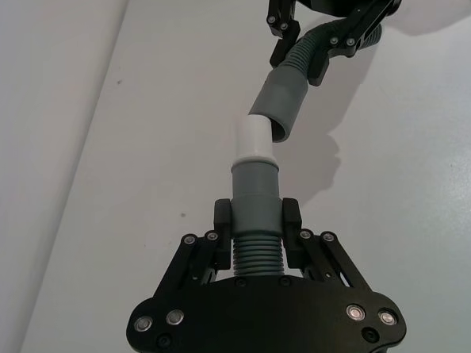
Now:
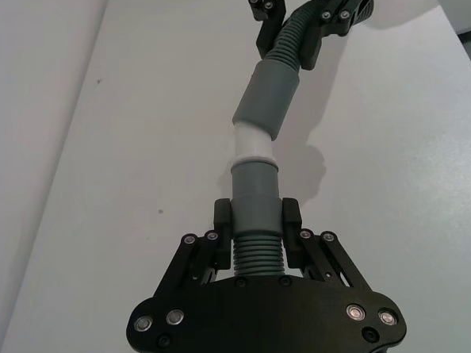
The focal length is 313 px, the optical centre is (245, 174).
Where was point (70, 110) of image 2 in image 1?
[91, 111]
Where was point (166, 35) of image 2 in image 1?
[186, 36]
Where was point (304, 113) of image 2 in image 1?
[331, 116]
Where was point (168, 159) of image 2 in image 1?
[191, 161]
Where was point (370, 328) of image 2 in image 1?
on the gripper
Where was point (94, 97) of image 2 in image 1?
[115, 98]
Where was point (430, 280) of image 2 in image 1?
out of view
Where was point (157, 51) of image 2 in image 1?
[177, 52]
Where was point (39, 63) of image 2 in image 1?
[61, 64]
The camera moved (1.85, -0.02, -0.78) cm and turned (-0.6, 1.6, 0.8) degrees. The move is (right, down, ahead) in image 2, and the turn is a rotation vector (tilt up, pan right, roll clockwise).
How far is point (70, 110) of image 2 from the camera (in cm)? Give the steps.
Match in image 1: (91, 111)
Lens distortion: small
With the camera's turn undone = (91, 111) rotated by (0.6, -1.6, -0.8) degrees = (79, 109)
Shift in x = 79 − 70 = 9 px, too small to triangulate
Estimated depth ≈ 50.2 cm
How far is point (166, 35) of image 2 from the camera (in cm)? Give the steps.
Match in image 1: (186, 36)
Lens distortion: small
With the camera's turn undone = (186, 36) rotated by (0.6, -1.6, -0.8) degrees = (175, 32)
Shift in x = 175 − 166 = 9 px, too small to triangulate
Estimated depth ≈ 56.8 cm
